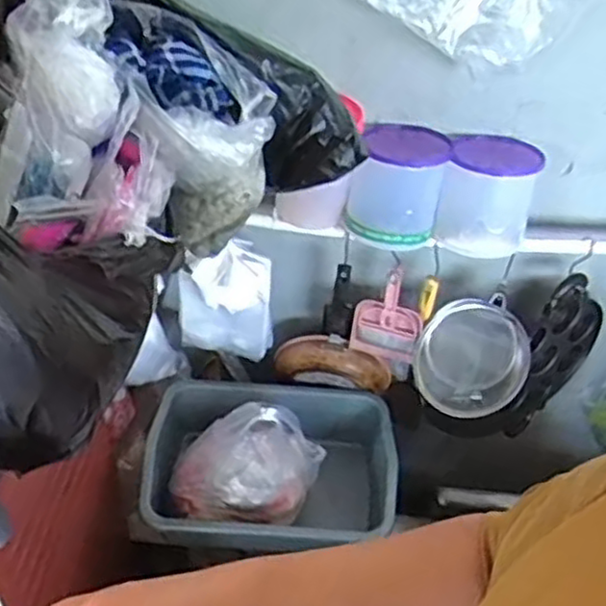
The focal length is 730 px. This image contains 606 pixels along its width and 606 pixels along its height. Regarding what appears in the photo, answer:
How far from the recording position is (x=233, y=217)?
2.455 feet

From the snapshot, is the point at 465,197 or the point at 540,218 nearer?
the point at 465,197

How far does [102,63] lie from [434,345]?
79.8cm

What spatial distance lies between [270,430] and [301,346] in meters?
0.23

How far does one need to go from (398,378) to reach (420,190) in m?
0.44

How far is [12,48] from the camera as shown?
25.04 inches

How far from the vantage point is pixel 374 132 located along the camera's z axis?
1126mm

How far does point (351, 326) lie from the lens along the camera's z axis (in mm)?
1326

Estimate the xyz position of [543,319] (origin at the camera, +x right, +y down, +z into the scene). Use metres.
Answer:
(0.417, 0.029, 1.254)

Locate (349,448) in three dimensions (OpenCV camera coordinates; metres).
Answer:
(0.092, 0.287, 1.423)

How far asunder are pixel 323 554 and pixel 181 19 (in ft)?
1.73

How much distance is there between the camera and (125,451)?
138.7 centimetres

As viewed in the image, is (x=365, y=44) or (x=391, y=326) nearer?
(x=365, y=44)

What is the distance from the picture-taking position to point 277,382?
1.40m

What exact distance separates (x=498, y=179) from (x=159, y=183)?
1.891ft

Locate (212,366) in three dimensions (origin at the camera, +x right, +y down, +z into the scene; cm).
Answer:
(-17.9, 12.6, 143.3)

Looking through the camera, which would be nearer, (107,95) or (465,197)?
(107,95)

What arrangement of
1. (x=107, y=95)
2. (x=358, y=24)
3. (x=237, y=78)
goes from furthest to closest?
(x=358, y=24) > (x=237, y=78) > (x=107, y=95)

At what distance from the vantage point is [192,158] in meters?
0.68

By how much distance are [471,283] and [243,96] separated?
744 mm

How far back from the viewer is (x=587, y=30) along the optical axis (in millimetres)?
950

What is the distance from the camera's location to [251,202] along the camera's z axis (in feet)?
2.41

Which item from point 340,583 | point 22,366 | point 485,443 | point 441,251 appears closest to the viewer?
point 340,583
